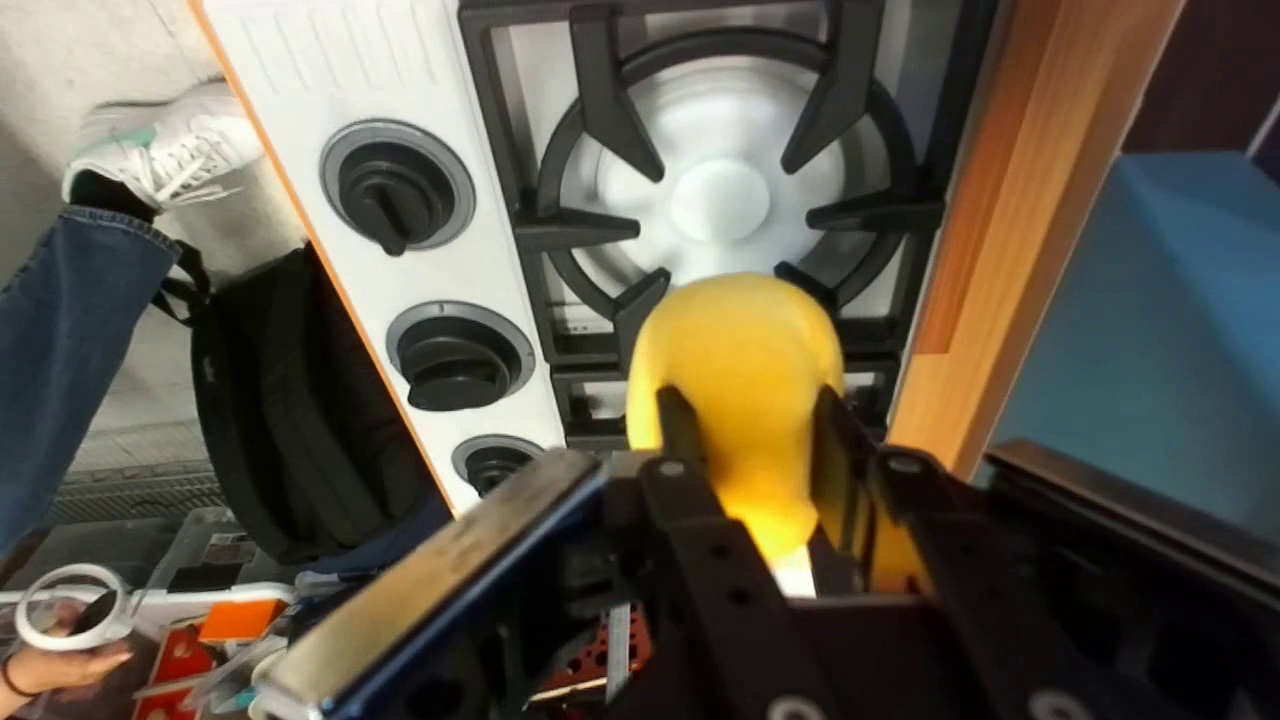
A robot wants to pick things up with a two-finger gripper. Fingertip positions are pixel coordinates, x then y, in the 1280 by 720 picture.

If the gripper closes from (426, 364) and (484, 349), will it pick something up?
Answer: No

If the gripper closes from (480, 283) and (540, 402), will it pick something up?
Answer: No

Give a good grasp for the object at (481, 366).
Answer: [[376, 374], [545, 348]]

